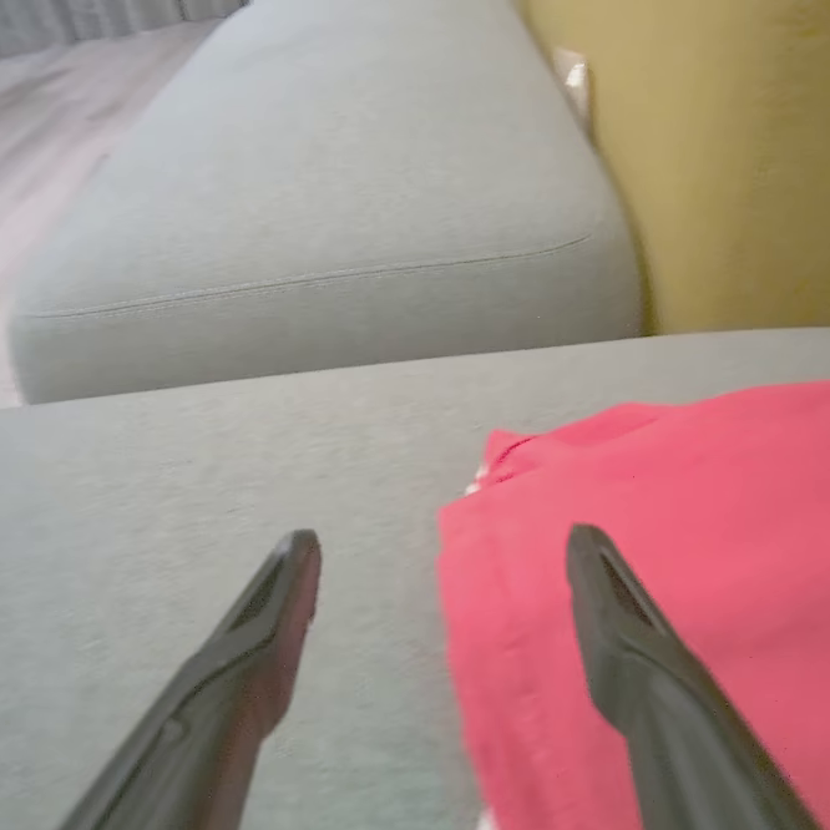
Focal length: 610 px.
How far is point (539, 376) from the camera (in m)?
0.320
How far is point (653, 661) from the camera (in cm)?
7.8
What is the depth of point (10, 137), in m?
2.030
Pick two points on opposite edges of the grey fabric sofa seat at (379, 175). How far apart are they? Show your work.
Real span ≈ 49.0 cm
Edges: (73, 209), (592, 152)
Span in pixels = sqrt((592 - 73)^2 + (209 - 152)^2) = 522 px
